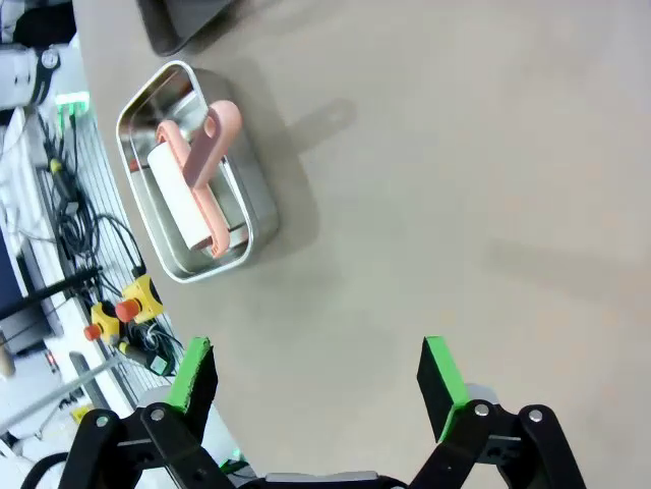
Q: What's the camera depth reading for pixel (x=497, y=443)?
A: 84 mm
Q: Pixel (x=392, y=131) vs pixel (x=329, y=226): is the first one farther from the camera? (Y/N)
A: N
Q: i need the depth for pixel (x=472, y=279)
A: 270 mm
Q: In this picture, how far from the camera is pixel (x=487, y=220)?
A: 253 mm
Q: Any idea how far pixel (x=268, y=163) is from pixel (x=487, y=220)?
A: 191 mm
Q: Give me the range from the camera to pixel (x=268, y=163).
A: 320 mm
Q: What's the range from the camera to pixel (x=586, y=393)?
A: 248 mm
